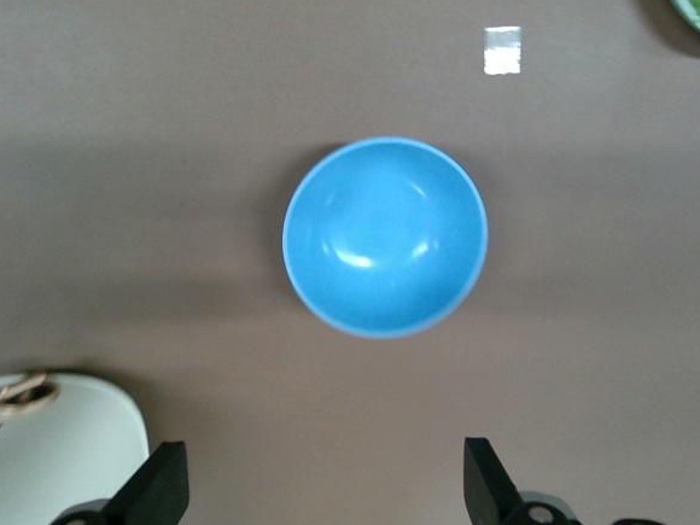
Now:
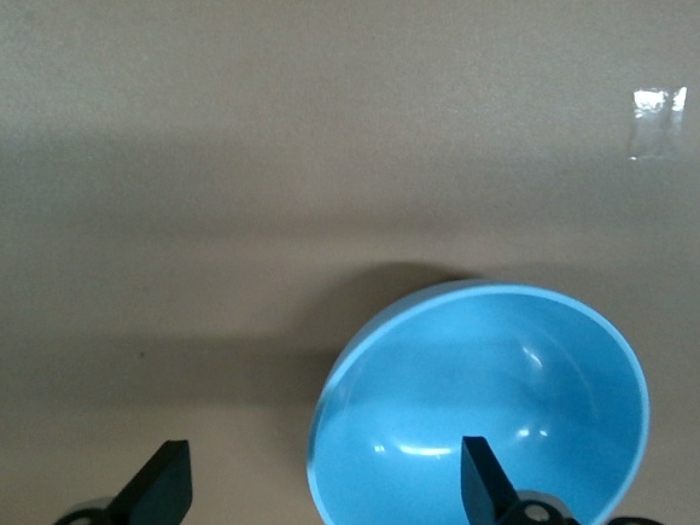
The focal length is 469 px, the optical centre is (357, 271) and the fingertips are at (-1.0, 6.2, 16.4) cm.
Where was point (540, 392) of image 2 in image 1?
[428, 214]
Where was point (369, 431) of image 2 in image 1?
[321, 240]
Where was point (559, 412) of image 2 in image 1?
[439, 225]
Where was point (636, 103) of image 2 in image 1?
[488, 36]
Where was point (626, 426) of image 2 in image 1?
[474, 226]
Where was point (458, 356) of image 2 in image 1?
[371, 190]
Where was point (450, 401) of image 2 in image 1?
[372, 222]
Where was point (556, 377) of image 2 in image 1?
[434, 202]
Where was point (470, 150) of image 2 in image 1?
[383, 68]
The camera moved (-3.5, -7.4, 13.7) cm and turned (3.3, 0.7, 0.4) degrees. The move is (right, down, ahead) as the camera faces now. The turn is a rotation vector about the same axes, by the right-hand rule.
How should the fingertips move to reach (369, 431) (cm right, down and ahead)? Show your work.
Match in image 1: (321, 240)
Lens distortion: small
Corrected for the turn = (321, 240) rotated by (-3.3, -0.7, -0.4) degrees = (315, 267)
Shift in y = 267 - 431 = -164 px
Pixels from centre = 267 - 271 = -4 px
Depth = (focal length × move down - pixels from centre × move ahead) / shift = (469 × (-7.4) - (-4) × 13.7) / (-164) = (-3470.6 - (-54.8)) / (-164) = -3415.8 / (-164) = 20.8 cm
Right of the camera = (x - centre x) × depth / focal length = (369 - 357) × 20.8 / 469 = 0.5 cm
Down from the camera = (y - centre y) × depth / focal length = (431 - 271) × 20.8 / 469 = 7.1 cm
Offset = (right, down, depth) - fingertips = (0.5, 7.1, 20.8) - (-1.0, 6.2, 16.4) = (1.5, 0.9, 4.4) cm
Would closing now pinch that exact spot? no
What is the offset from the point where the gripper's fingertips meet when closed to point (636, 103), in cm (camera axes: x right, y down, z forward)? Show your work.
Match in image 1: (488, 36)
Lens distortion: small
Corrected for the turn = (488, 36) rotated by (-3.3, -0.7, -0.4) degrees = (477, 69)
Shift in x = 477 - 636 = -159 px
Pixels from centre = 477 - 357 = 120 px
Depth = (focal length × move right - pixels from centre × move ahead) / shift = (469 × (-3.5) - 120 × 13.7) / (-159) = (-1641.5 - 1644) / (-159) = -3285.5 / (-159) = 20.7 cm
Right of the camera ≈ 12.5 cm
Down from the camera ≈ -7.5 cm
Offset = (right, down, depth) - fingertips = (12.5, -7.5, 20.7) - (-1.0, 6.2, 16.4) = (13.5, -13.7, 4.3) cm
Would closing now pinch that exact spot? no
